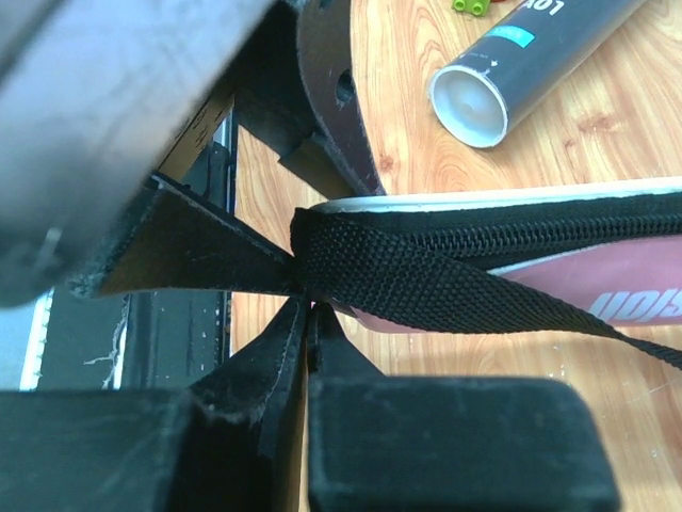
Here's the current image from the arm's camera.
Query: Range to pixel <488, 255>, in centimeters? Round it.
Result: About 11 cm.
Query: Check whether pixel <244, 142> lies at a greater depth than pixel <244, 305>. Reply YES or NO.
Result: YES.
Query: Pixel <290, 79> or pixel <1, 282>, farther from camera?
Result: Pixel <290, 79>.
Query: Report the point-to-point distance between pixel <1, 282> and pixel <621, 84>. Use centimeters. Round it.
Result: About 44 cm.
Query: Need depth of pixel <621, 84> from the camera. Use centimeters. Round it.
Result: About 37 cm.
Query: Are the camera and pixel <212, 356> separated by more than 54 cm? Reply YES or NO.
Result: NO.
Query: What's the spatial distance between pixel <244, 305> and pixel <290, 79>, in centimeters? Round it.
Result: About 23 cm.
